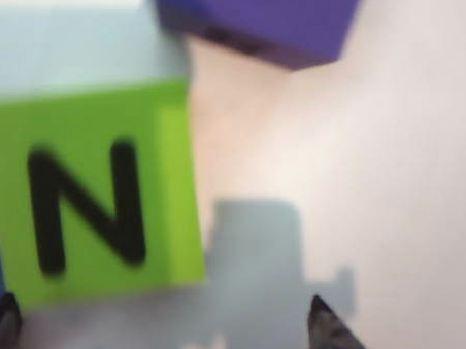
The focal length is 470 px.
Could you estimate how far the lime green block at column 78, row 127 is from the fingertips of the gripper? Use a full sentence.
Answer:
The gap from the gripper tips to the lime green block at column 78, row 127 is around 1.9 in.
